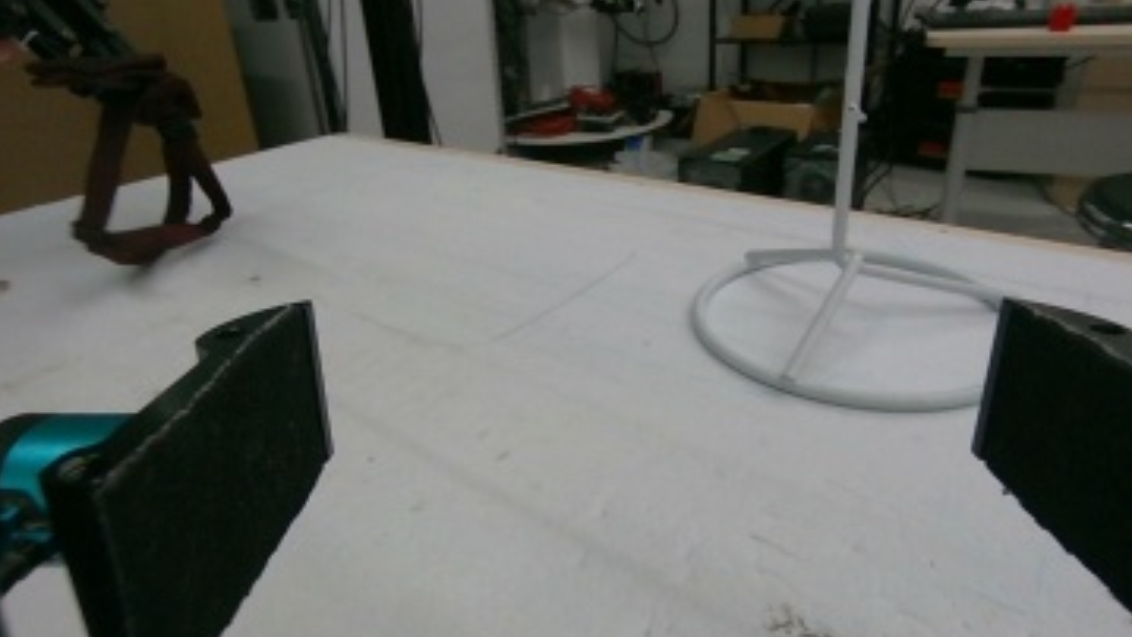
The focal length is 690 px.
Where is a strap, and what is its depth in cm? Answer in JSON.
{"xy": [146, 99], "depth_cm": 35.7}
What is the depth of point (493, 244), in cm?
40.4
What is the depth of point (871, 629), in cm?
16.2
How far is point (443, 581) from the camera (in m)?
0.18
